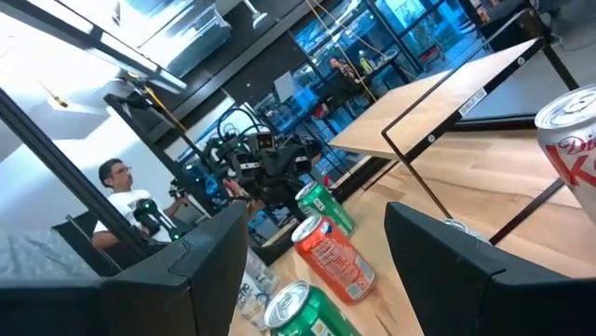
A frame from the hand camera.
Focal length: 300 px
What's the left-right separation from the fingertips to the silver can @ (565,119) (centimetres)? Reply in plain English.
=> To line the gripper up with the silver can @ (565,119), it needs to move 18.7 cm right.
How far forward of the tool tip is the orange-red can @ (326,250), along the tool axis (centimetres)? Reply in plain English.
=> Ignoring sideways offset, the orange-red can @ (326,250) is ahead of the fingertips along the gripper's pointing direction by 23.4 cm.
How far must the end effector travel sideways and vertically to aim directly at the orange-red can @ (326,250) (centimetres)? Reply in plain English.
=> The end effector points straight at the orange-red can @ (326,250) after shifting 2.7 cm right and 18.6 cm down.
How far is the green can @ (303,314) from my fingertips (centimetres)? Reply in plain English.
=> The green can @ (303,314) lies roughly 18.7 cm from the fingertips.
In the direction the gripper is pointing, how far off is the silver can @ (565,119) (centimetres)? Reply in plain English.
=> Counting only the direction the gripper points, the silver can @ (565,119) is ahead of the jaw tips by 12.2 cm.
